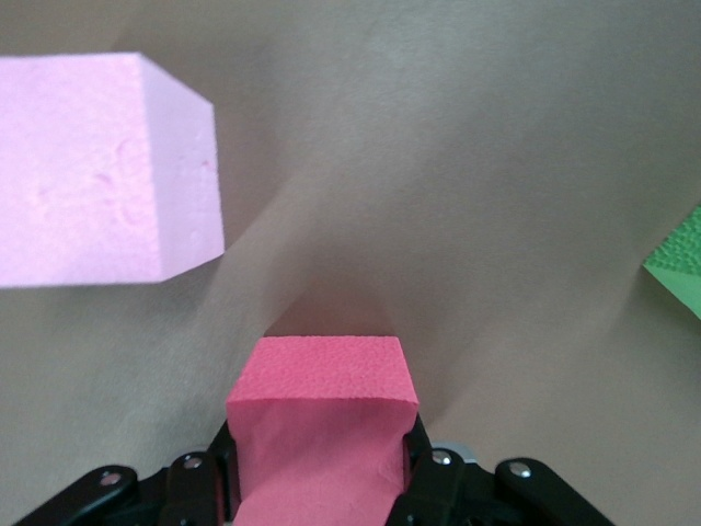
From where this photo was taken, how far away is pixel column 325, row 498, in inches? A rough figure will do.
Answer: 5 in, roughly.
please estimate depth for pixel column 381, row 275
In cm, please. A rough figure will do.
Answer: Maybe 18 cm.
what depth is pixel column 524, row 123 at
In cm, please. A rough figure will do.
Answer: Roughly 17 cm.
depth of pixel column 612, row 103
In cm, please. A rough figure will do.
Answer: 17 cm or so.
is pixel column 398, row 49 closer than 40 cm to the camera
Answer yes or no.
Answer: Yes.
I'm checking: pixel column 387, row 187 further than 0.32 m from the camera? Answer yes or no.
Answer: No.
